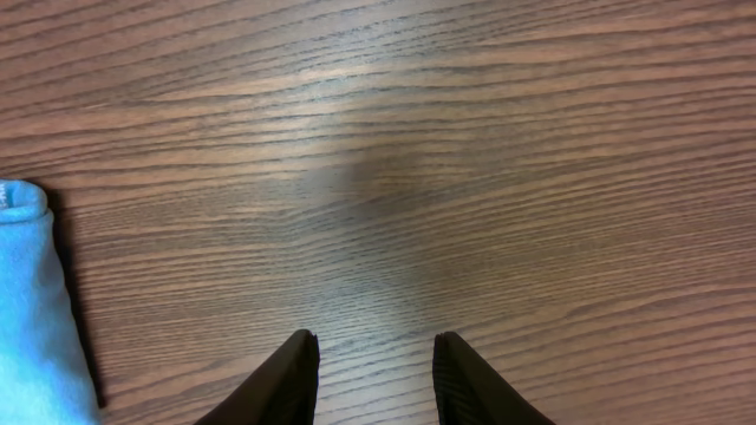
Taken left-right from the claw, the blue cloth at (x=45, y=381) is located 185 mm to the left.
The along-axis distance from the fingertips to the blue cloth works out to 81 mm.
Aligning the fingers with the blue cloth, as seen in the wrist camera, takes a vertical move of 105 mm down.
